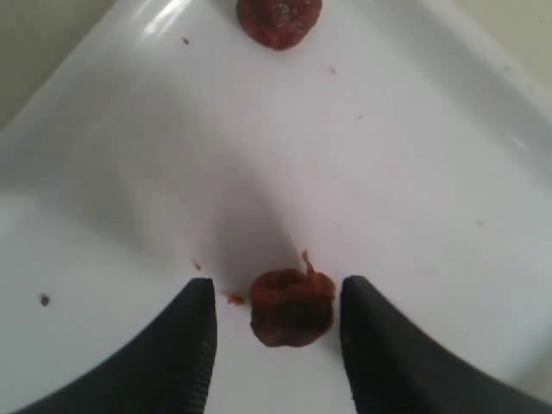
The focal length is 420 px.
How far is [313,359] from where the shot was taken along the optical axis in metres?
0.14

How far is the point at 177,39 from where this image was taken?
0.454 feet

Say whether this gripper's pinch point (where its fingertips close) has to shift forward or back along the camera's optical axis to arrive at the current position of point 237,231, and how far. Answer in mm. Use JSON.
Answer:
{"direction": "forward", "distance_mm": 22}

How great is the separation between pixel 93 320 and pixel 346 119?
10.9 cm

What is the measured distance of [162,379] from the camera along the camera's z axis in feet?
0.23

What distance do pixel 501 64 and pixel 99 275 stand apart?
0.481ft

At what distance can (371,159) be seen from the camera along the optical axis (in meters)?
0.14

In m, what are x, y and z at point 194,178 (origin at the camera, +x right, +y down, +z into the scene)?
(-0.027, -0.004, 0.141)

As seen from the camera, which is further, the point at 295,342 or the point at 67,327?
the point at 67,327

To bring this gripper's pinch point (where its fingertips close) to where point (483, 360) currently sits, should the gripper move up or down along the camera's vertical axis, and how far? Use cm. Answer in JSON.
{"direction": "down", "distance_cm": 2.3}

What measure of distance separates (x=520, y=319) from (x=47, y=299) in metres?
0.16

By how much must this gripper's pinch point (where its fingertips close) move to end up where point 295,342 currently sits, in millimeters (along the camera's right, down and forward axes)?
(5, 11, 5)

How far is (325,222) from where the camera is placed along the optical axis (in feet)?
0.46

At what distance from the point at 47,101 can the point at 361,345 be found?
0.390 feet

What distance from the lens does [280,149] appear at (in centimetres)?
14.0

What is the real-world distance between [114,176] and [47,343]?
63 millimetres

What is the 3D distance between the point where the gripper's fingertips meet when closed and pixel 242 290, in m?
0.03

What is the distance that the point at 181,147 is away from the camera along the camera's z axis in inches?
5.54

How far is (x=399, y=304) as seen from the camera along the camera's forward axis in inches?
5.60

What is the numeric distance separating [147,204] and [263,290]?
0.05 m

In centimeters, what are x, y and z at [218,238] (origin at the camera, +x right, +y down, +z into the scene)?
(-1.9, 1.6, 14.3)

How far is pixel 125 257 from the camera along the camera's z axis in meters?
0.14

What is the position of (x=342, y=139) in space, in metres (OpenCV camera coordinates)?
(0.022, -0.017, 0.139)
